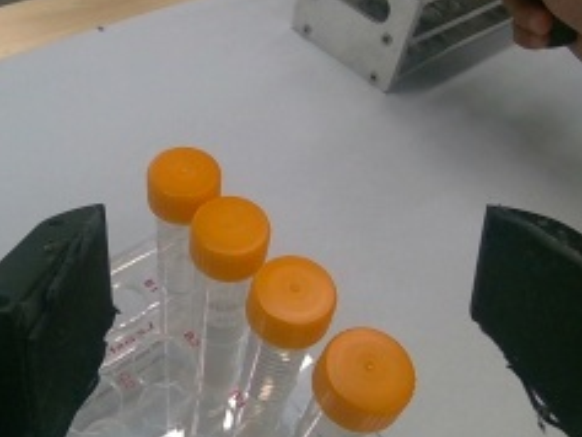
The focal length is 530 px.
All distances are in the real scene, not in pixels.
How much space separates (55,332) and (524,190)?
33.1 centimetres

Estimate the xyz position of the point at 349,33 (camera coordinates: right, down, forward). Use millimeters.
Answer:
(41, -133, 389)

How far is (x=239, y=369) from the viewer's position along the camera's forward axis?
164mm

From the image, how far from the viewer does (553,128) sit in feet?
1.299

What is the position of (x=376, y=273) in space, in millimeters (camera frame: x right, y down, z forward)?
(44, 29, 286)

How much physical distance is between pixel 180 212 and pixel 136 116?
0.214m

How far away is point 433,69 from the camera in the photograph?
42.2cm

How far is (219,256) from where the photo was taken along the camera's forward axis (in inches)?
5.14

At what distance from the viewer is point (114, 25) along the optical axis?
39.5 centimetres

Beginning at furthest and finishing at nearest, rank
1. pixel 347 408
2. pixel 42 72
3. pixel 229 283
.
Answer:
pixel 42 72, pixel 229 283, pixel 347 408

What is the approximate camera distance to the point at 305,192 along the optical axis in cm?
31.6

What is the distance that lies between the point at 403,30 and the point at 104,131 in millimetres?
203

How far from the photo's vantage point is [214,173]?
0.481ft

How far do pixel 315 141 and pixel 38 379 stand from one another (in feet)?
0.963

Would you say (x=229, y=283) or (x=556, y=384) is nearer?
(x=556, y=384)

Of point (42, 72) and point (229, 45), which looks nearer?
point (42, 72)

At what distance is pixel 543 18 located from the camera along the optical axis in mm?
322

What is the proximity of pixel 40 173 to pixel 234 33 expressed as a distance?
7.73 inches

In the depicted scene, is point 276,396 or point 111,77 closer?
point 276,396

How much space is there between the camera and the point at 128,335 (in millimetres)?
166

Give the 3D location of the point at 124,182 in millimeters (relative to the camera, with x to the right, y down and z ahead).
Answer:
(-96, -20, 296)

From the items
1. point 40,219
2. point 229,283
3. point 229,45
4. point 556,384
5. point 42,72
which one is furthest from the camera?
point 229,45

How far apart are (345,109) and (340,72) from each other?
0.043 m
